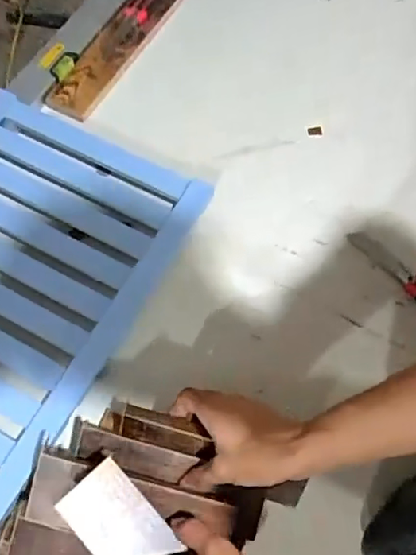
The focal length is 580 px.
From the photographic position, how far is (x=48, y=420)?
593 millimetres

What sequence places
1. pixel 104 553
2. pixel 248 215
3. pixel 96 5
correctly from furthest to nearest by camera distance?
pixel 96 5 > pixel 248 215 > pixel 104 553

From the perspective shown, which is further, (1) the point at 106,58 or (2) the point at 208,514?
(1) the point at 106,58

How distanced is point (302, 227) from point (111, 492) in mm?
417

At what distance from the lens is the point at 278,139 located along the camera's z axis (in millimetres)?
805

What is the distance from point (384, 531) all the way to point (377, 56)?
2.243 ft

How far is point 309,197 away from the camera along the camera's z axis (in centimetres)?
77.3

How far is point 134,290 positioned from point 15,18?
5.500 feet

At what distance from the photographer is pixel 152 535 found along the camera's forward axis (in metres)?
0.467

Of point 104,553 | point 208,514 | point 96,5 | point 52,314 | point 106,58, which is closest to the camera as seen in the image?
point 104,553

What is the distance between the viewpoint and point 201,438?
0.542 m

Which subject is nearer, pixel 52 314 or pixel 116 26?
pixel 52 314

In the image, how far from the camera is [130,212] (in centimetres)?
73.6

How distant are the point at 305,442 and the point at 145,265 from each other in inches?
12.20

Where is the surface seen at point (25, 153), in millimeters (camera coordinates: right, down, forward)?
(-242, -159, 754)

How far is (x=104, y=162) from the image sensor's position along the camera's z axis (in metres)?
0.754

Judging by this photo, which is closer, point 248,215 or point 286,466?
point 286,466

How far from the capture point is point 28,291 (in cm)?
66.6

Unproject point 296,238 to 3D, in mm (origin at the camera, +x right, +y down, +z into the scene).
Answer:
(106, -45, 737)

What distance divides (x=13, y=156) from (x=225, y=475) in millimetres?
497

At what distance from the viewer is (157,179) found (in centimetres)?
73.9

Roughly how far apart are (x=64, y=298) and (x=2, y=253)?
3.98 inches

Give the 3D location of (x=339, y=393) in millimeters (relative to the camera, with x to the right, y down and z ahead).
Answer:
(146, 135, 666)
